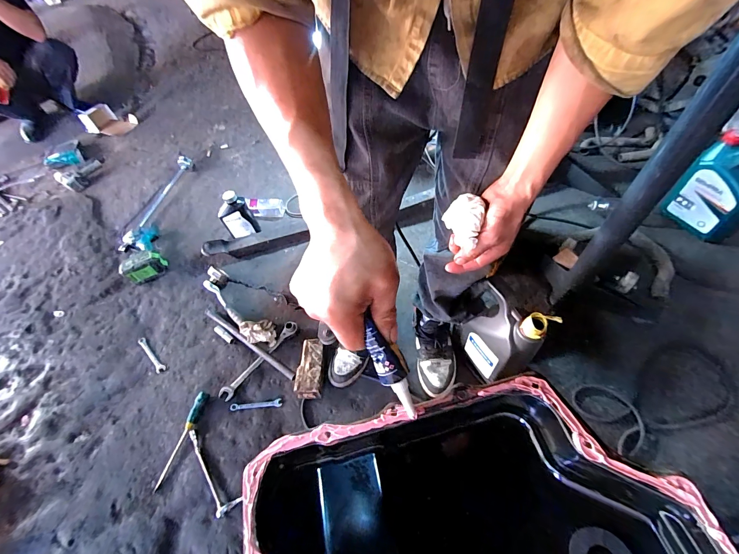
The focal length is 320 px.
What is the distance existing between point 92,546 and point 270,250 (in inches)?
36.38

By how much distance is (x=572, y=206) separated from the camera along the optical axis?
1.281 m

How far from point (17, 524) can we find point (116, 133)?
2074 mm

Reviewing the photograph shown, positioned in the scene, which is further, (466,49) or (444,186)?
(444,186)

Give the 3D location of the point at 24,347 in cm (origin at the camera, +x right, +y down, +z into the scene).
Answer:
(-112.8, 23.3, 105.9)

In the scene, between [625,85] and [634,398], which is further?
[634,398]

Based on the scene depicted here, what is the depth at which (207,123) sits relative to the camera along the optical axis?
200.2cm

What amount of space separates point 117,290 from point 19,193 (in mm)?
1110

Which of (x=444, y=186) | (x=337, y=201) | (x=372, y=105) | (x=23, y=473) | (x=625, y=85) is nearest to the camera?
(x=337, y=201)

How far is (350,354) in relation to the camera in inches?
35.87

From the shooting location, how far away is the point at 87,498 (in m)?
0.790

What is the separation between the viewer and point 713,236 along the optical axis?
3.551 feet

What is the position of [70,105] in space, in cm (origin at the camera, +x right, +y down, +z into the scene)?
(-185.7, -106.6, 200.9)

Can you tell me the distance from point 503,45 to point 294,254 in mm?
1048

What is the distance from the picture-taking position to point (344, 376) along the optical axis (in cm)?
89.9

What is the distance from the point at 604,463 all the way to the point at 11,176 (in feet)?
9.237

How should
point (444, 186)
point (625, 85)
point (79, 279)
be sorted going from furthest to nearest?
point (79, 279), point (444, 186), point (625, 85)

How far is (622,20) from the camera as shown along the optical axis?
0.245m

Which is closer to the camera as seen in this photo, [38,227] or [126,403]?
[126,403]

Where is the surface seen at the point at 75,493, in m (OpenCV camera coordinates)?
(-0.724, 0.533, 0.798)

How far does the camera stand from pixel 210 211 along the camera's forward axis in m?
1.510

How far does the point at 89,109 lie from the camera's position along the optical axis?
81.53 inches

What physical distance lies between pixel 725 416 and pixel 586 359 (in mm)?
330
